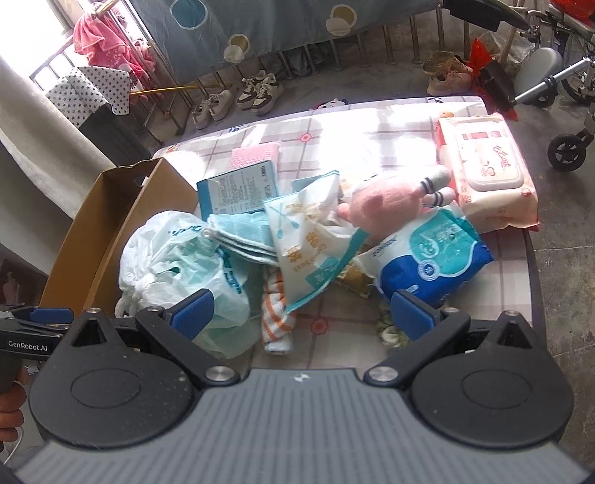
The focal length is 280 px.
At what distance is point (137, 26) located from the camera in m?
1.285

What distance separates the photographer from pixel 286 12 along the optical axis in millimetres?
1080

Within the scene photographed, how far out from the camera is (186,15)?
110.3cm

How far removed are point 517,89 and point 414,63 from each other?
810 mm

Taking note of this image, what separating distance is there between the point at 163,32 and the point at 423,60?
1496 mm

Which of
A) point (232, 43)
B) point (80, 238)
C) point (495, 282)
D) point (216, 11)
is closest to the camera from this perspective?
point (495, 282)

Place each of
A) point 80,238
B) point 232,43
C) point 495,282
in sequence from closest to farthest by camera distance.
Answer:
point 495,282
point 80,238
point 232,43

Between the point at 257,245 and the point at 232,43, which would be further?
the point at 232,43

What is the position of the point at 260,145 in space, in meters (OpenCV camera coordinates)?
(-0.072, -0.147, 0.474)

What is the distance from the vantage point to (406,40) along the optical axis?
3.868 ft

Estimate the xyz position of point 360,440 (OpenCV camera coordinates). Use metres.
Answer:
(0.011, 0.037, 0.038)

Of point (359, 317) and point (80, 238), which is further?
point (80, 238)

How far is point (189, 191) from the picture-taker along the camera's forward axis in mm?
490

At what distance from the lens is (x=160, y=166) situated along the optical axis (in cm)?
42.5

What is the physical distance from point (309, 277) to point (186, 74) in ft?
5.682

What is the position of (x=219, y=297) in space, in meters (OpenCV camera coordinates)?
(-0.078, 0.065, 0.255)

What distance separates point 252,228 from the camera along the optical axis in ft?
1.031

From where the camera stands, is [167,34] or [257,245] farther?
[167,34]

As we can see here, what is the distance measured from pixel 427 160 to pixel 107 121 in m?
1.353

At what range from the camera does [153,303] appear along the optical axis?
246 mm

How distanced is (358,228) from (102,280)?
1.199 feet

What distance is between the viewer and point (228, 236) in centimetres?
28.8

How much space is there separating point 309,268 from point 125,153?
1.322 metres
